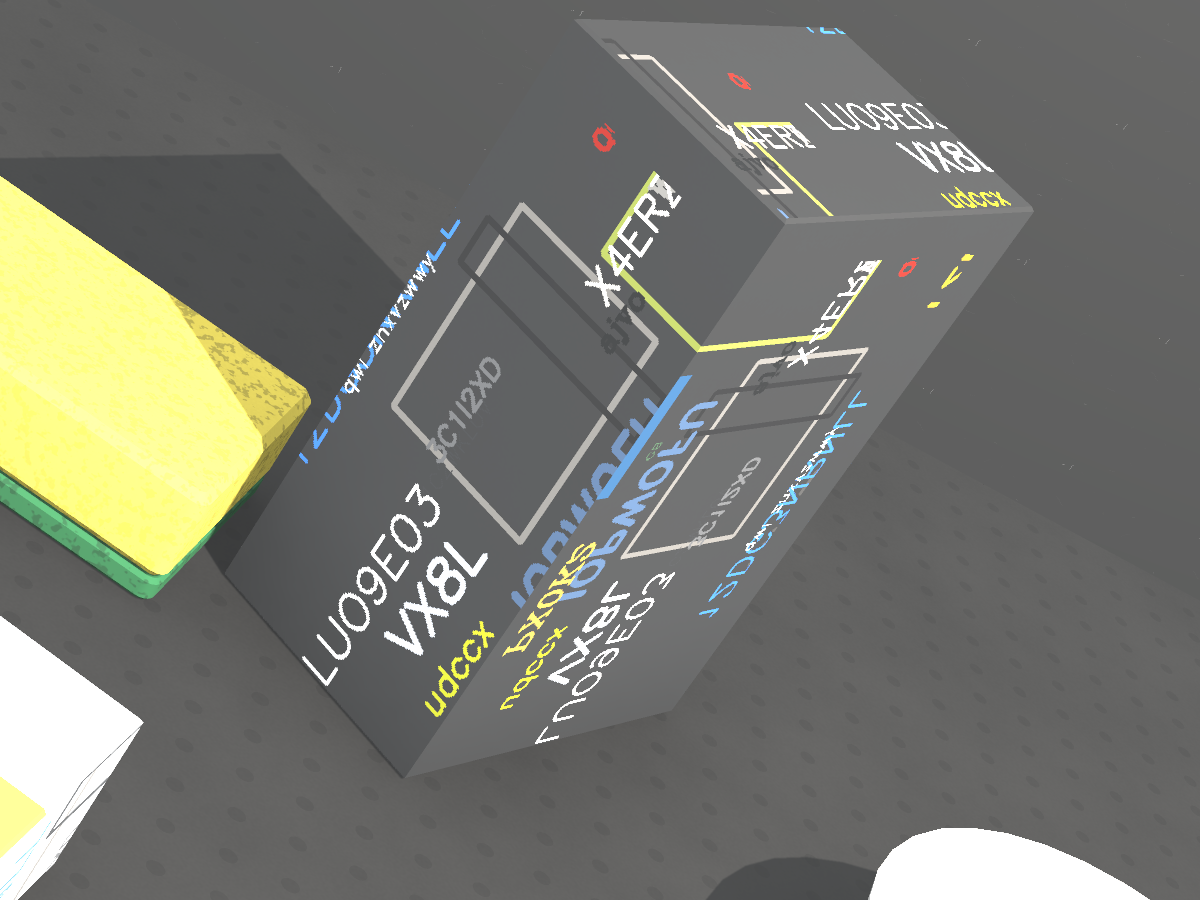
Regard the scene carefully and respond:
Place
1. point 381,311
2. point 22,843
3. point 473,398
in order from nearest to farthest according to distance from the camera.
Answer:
1. point 22,843
2. point 473,398
3. point 381,311

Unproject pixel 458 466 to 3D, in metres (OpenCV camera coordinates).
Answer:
(-0.029, 0.003, 0.701)

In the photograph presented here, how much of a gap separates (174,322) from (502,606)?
0.111 m

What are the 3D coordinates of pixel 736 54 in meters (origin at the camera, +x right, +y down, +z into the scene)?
(0.028, -0.082, 0.706)

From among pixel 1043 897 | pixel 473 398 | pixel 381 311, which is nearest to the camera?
pixel 473 398

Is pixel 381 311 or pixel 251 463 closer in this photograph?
pixel 251 463

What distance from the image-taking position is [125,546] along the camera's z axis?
2.335 ft

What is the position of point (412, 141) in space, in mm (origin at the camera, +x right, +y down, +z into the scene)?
(-63, -104, 1147)

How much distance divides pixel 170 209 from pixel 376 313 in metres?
0.059

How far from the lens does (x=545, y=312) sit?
0.685m

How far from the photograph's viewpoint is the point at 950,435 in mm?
1197

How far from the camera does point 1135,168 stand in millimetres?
1144

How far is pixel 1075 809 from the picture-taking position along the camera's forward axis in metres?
0.867

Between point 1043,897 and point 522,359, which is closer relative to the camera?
point 522,359

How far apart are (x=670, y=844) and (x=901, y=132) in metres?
0.164

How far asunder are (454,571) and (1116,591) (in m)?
0.334

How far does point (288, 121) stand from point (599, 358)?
0.281m

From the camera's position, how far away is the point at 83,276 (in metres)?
0.748

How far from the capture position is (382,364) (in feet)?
2.330

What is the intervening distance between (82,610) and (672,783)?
14.8 cm

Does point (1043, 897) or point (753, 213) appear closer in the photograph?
point (753, 213)

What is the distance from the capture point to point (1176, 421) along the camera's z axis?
46.90 inches

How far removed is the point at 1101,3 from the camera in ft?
3.660
